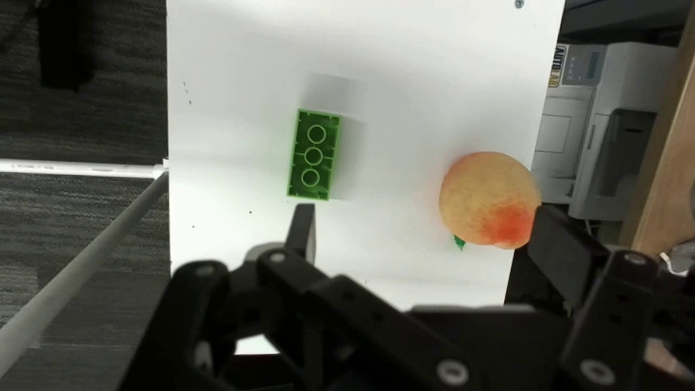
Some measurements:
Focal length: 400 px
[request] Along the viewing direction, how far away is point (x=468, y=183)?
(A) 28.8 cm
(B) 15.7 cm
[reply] A
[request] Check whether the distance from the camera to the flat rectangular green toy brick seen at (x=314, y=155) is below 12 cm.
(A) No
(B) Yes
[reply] A
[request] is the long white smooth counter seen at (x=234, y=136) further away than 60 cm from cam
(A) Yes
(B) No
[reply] B
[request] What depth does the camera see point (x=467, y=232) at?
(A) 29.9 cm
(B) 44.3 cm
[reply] A
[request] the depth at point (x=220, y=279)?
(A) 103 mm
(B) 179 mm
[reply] A
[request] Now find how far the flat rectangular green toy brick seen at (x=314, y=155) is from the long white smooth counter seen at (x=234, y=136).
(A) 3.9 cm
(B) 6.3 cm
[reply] B
